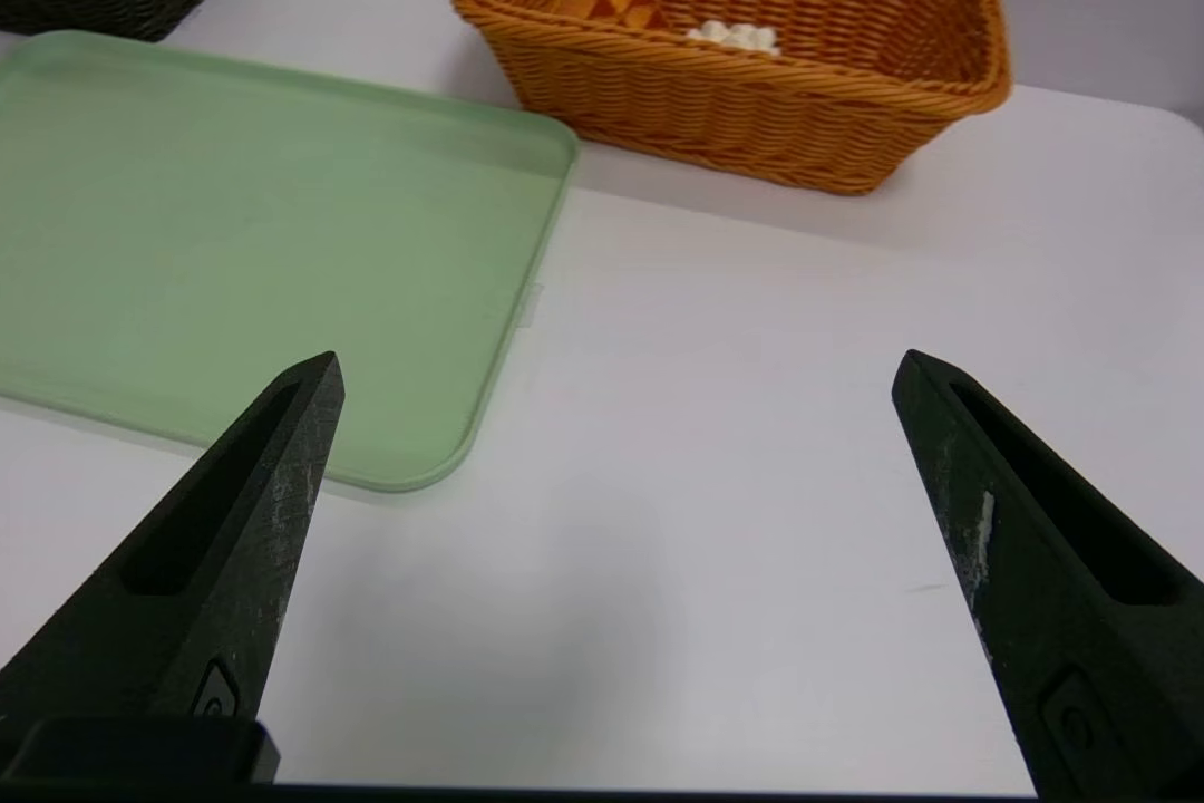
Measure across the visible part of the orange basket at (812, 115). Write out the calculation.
Actual size ≈ 25.6 cm
Edges: (518, 97), (1006, 97)
Size in pixels = 1006 - 518 = 488 px
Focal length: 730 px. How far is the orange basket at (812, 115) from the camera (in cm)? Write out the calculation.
Depth = focal length × actual size / size in pixels = 730 × 25.6 / 488 = 38.3 cm
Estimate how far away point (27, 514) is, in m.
0.295
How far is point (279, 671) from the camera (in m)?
0.265
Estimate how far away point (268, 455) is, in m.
0.093
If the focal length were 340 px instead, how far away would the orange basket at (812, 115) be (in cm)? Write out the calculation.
Depth = focal length × actual size / size in pixels = 340 × 25.6 / 488 = 17.8 cm
